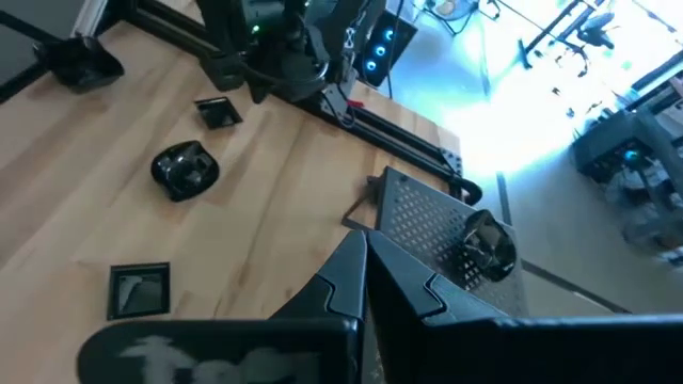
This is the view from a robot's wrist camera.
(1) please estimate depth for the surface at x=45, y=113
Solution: 0.474 m
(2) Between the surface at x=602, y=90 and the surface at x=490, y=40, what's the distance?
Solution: 1.387 m
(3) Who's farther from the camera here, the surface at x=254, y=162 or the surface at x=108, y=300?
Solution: the surface at x=254, y=162
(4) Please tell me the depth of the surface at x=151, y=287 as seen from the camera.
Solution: 0.406 m
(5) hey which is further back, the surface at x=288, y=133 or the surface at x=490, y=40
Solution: the surface at x=490, y=40
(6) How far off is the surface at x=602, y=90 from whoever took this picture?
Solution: 3.944 m
